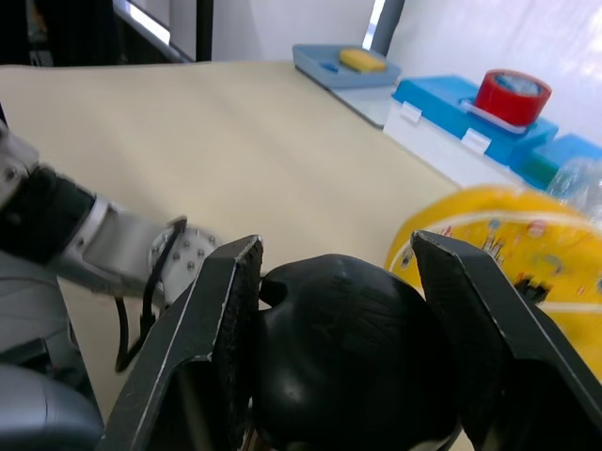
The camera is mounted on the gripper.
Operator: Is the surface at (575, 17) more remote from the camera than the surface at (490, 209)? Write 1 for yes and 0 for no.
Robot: 1
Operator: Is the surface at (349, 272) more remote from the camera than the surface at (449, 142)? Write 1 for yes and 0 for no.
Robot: 0
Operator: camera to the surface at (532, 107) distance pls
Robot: 56.3 cm
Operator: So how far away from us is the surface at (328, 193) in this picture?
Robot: 51.6 cm
